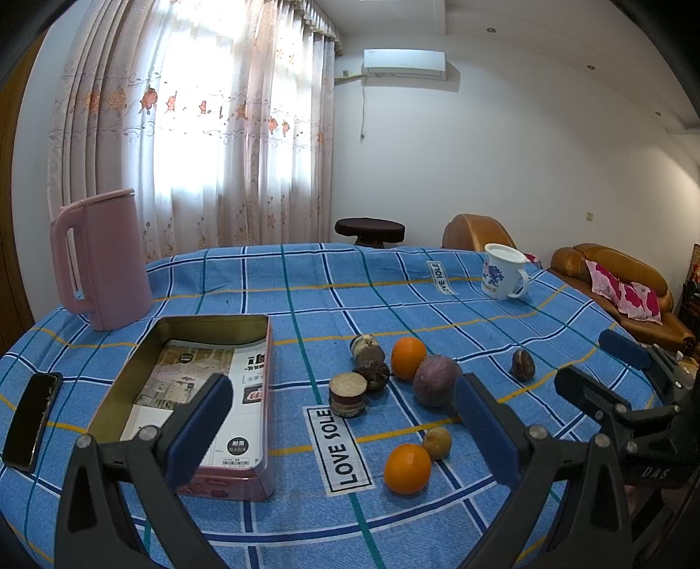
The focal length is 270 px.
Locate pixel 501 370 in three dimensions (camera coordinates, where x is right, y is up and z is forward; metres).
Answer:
(0.201, -0.089, 0.287)

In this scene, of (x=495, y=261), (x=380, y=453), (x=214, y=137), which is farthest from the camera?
(x=214, y=137)

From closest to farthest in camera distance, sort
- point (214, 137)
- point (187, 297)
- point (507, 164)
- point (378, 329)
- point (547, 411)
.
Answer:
1. point (547, 411)
2. point (378, 329)
3. point (187, 297)
4. point (214, 137)
5. point (507, 164)

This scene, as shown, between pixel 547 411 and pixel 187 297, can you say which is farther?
pixel 187 297

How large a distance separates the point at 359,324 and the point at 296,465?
23.2cm

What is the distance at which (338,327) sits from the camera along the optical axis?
0.370 m

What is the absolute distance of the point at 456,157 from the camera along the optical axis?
2123 mm

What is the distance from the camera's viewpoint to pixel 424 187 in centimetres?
234.4

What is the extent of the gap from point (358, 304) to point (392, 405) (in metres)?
0.218

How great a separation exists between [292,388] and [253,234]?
150.3 cm

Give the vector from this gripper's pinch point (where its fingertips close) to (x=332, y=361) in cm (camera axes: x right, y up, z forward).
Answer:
(-1.1, -3.6, 17.1)

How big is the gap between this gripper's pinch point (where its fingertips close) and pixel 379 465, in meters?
0.113

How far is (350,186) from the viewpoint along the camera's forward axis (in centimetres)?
253.6

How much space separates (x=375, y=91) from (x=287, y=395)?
9.364 feet

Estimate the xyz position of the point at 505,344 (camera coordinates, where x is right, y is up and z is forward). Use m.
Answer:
(0.241, -0.066, 0.338)

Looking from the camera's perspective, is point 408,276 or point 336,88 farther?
point 336,88

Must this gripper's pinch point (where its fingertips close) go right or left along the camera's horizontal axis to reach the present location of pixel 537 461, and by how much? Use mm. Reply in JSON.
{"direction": "right", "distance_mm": 53}

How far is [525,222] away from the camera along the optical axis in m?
2.130

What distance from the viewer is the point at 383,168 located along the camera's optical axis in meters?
2.384

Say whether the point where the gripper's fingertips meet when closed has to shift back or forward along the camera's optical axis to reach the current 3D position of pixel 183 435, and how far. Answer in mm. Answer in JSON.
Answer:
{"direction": "back", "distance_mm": 67}

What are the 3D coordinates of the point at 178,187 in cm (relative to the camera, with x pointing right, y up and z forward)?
(-77.2, 52.4, 100.8)

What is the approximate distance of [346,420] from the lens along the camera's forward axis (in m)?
0.225

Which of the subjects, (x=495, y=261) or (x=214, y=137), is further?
(x=214, y=137)

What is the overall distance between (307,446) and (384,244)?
223.4 cm

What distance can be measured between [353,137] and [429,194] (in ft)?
3.104

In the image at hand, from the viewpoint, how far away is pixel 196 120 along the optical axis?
0.935 m

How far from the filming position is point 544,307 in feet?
1.419
